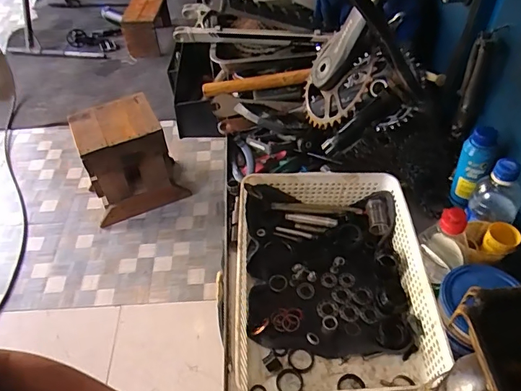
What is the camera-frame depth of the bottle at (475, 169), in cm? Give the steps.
Edge pixels: (487, 126), (460, 206)
Real size across the line of sight ≈ 13.1 cm
Size in pixels = √((487 - 460)² + (206 - 126)²) = 84 px
Focal length ≈ 440 px
Distance = focal length × real size / size in pixels = 440 × 13.1 / 84 = 68.6 cm
